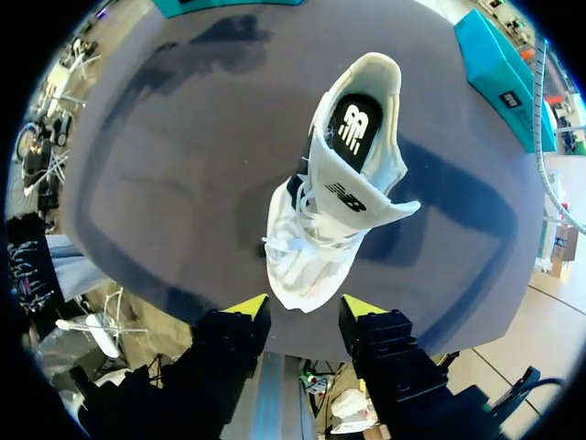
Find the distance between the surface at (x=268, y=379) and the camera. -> 451mm
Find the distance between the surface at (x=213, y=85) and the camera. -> 211mm
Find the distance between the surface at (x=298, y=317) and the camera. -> 265mm
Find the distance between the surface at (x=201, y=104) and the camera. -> 215mm
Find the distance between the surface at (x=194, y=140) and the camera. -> 223mm
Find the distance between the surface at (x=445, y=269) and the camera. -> 273mm
